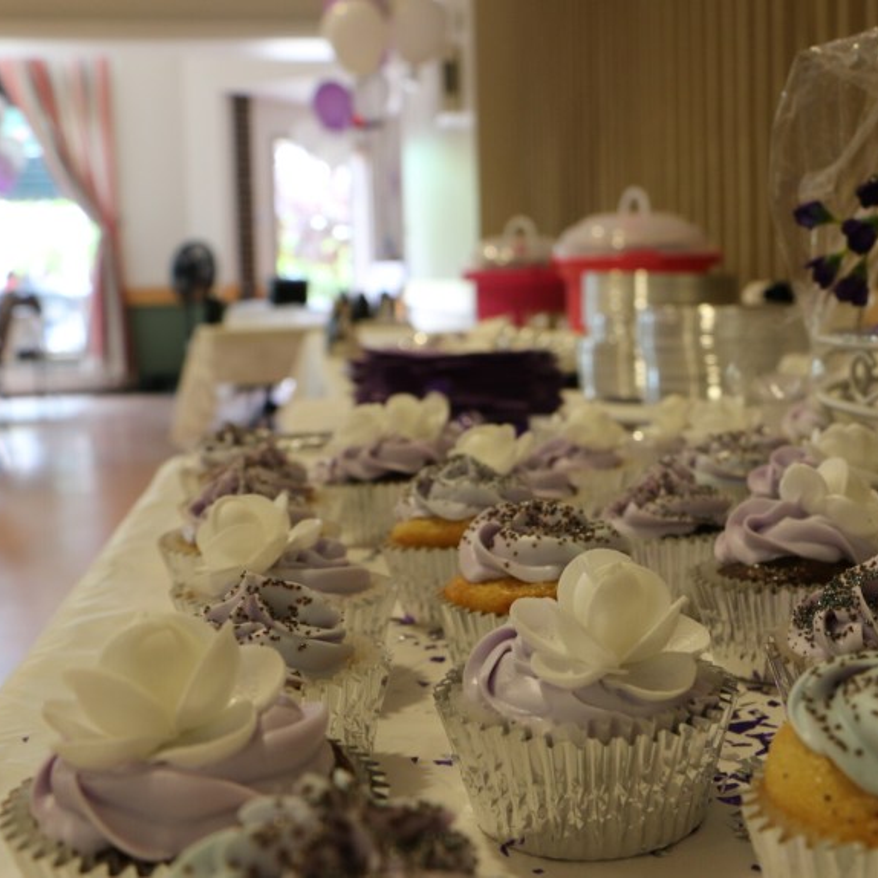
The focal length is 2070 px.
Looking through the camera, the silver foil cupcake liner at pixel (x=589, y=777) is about 50.5 centimeters away.
